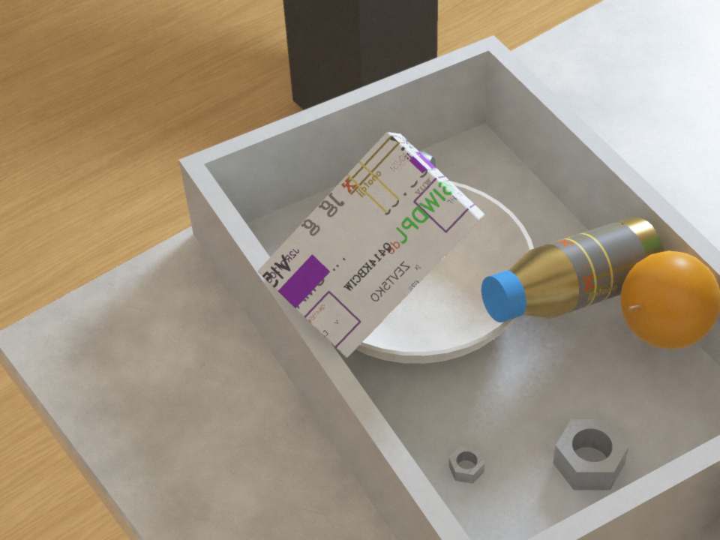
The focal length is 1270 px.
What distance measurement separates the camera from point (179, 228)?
2069 millimetres

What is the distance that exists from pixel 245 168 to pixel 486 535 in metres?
0.312

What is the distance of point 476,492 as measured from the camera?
2.540ft

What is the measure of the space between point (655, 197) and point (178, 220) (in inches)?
52.74

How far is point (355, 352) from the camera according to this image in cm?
84.9

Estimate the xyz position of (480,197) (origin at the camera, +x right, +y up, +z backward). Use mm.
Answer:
(84, 51, -886)

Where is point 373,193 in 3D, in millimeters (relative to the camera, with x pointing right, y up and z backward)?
(8, 45, -743)

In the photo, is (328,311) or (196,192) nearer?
(328,311)

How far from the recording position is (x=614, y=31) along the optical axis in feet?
3.518

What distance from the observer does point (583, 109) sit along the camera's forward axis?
1.008 metres

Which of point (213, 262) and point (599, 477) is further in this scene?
point (213, 262)

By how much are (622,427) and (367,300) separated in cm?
18.9

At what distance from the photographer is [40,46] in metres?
2.400

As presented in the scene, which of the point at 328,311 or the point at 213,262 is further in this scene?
the point at 213,262

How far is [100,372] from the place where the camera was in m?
0.850

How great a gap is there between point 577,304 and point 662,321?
0.056 metres

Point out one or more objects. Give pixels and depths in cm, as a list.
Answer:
- nut [596, 439]: 78.5 cm
- box [370, 242]: 74.6 cm

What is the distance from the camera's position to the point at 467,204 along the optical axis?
756 millimetres
